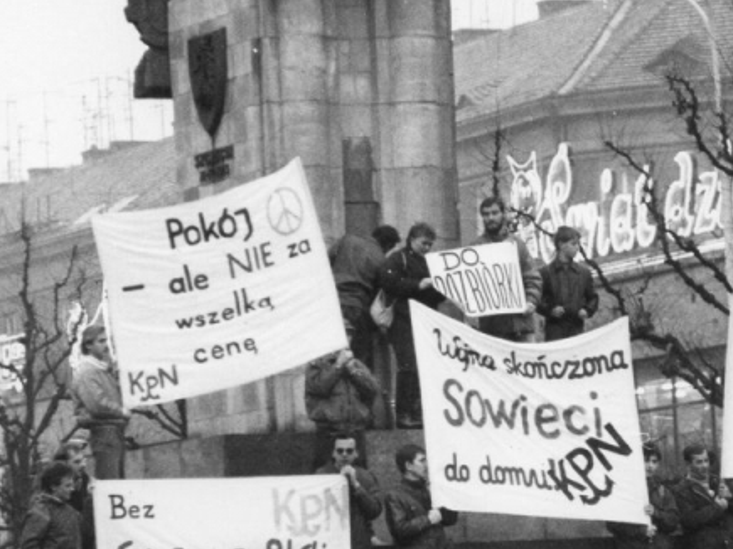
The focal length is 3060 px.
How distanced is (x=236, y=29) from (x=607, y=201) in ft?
174

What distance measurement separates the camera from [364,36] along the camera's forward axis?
25.2m

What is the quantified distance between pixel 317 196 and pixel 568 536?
341 centimetres

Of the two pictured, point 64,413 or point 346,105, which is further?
point 64,413

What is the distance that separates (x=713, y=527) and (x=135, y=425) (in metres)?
34.3

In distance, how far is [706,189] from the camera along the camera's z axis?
64.4 meters

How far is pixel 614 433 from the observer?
2210 cm

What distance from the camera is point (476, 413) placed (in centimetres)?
2166

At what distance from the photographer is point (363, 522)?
2177cm

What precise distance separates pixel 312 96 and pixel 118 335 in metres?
4.21

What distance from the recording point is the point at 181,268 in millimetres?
21467

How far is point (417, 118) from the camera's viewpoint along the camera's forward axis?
82.4ft

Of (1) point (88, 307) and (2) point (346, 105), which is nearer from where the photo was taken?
(2) point (346, 105)

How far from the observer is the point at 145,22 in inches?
1044

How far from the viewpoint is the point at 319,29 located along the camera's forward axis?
2495 cm

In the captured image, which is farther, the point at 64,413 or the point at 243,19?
the point at 64,413

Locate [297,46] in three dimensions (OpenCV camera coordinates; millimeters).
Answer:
(-561, -1853, 24869)

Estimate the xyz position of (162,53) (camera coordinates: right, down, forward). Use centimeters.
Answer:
(-176, -192, 2653)

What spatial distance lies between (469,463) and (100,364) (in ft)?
10.8

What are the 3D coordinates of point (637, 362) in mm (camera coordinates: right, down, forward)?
(5403, 1761, 60772)

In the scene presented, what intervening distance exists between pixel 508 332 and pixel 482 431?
2.99 metres
